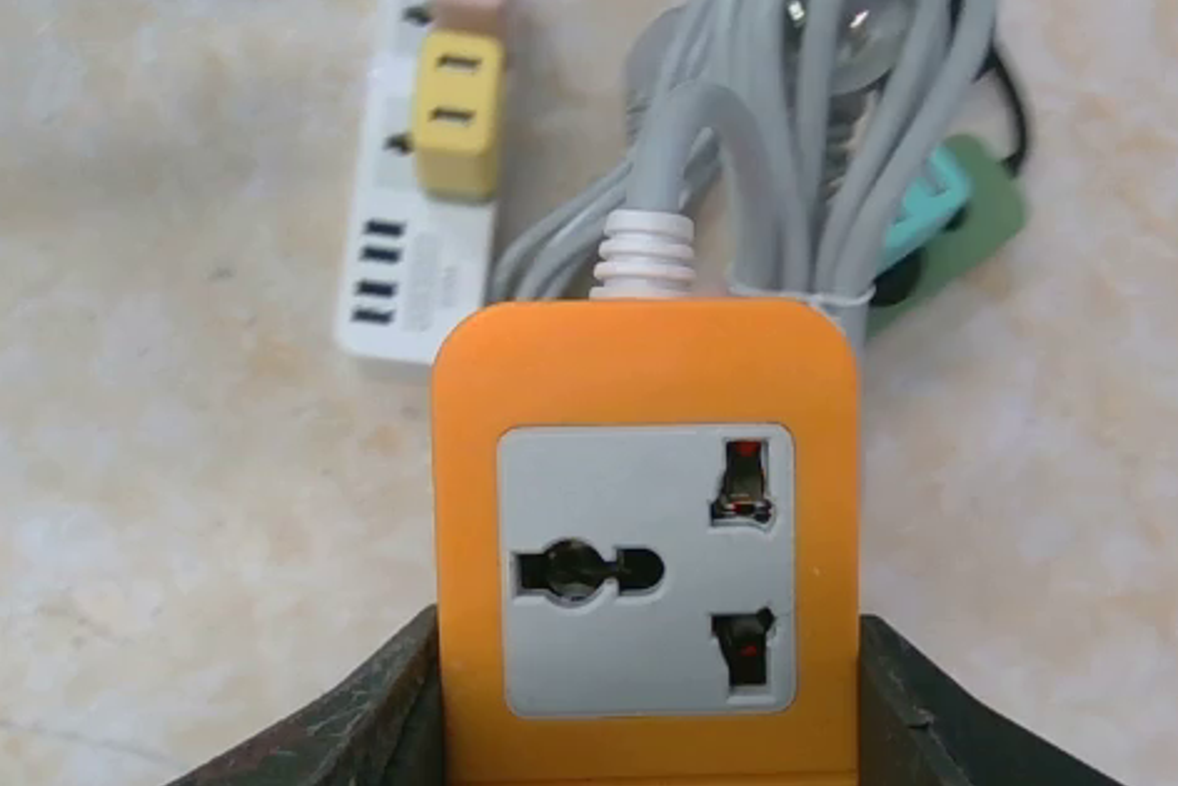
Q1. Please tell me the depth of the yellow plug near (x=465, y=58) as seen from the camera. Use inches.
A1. 13 inches

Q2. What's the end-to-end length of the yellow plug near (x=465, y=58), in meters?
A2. 0.05 meters

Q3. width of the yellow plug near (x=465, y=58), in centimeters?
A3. 3 centimeters

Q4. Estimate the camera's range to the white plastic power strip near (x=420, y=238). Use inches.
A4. 15 inches

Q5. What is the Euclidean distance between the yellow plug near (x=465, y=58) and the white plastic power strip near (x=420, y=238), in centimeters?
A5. 6 centimeters

